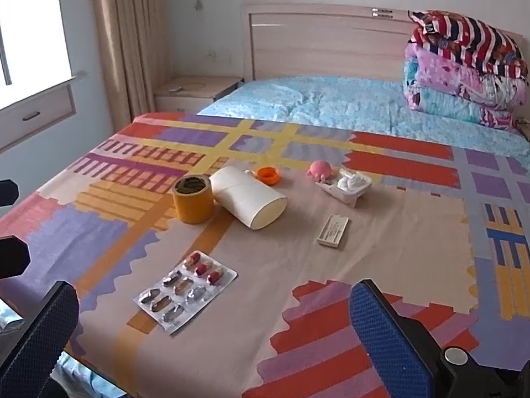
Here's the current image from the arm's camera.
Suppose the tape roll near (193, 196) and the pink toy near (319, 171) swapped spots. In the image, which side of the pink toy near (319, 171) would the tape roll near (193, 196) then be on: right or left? right
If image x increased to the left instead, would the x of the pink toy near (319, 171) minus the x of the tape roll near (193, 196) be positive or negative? negative
